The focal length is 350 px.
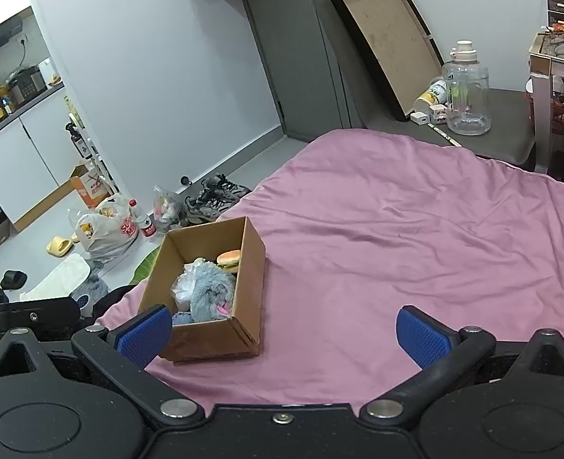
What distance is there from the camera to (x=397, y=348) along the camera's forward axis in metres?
0.397

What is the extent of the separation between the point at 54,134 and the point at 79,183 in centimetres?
70.8

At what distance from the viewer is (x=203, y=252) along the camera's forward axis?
0.599 metres

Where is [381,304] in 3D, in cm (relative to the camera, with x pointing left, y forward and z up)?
(-13.6, 45.8, -10.3)

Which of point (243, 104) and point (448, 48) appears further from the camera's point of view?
point (243, 104)

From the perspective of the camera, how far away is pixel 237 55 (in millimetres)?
1596

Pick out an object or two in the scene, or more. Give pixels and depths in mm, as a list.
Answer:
- plush toy (212,296): 477 mm

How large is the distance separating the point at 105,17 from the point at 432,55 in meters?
1.279

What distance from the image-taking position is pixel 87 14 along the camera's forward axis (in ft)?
3.515

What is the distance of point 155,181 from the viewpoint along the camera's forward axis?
61.67 inches

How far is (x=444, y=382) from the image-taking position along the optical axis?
6.5cm

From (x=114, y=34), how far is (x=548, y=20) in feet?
4.998

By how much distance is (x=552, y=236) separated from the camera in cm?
41.9

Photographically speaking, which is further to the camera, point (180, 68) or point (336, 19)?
point (180, 68)

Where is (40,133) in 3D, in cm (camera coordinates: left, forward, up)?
(173.7, 201.8, 67.8)

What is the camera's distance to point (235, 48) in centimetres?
157.2

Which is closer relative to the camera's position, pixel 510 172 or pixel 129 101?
pixel 510 172

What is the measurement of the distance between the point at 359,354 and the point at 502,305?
0.199 m
